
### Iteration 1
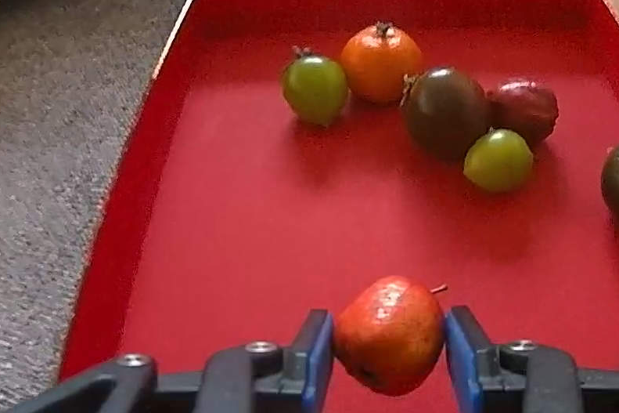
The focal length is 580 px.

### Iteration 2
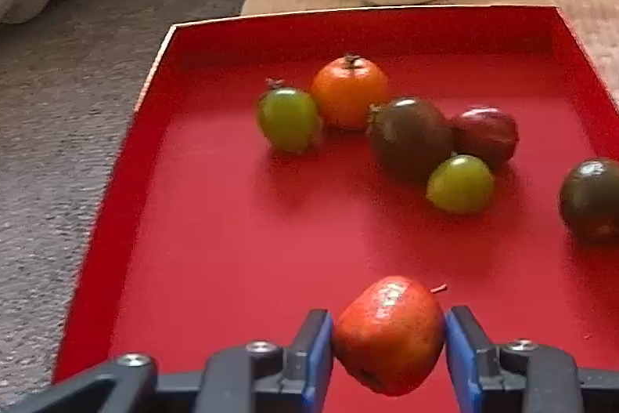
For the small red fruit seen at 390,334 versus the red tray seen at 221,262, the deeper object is the red tray.
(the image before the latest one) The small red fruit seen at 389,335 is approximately 3.0 centimeters in width.
